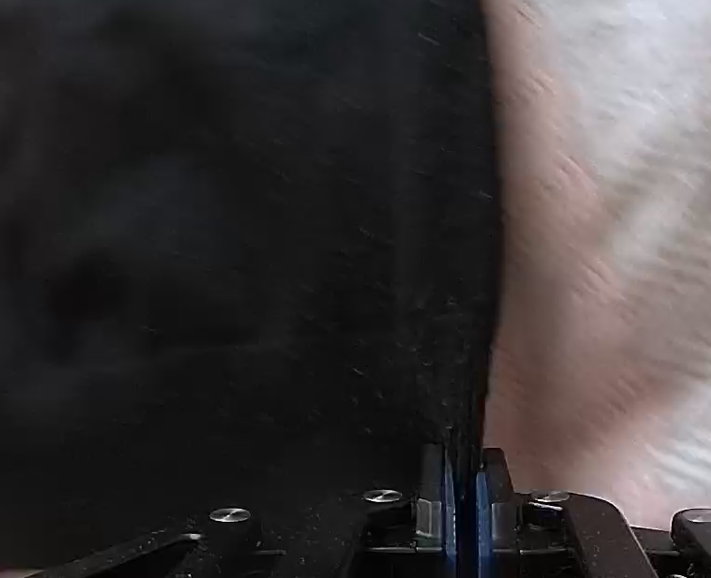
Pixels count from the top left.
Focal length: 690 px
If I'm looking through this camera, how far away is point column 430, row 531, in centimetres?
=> 9.4
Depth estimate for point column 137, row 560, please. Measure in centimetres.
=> 8.2
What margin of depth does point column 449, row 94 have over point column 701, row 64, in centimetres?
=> 5.0
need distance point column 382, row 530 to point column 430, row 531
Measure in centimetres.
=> 0.7
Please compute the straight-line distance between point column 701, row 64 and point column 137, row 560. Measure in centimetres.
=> 14.2
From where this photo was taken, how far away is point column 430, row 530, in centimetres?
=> 9.4
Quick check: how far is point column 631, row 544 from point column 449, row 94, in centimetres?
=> 13.5
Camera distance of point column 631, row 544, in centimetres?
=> 7.7
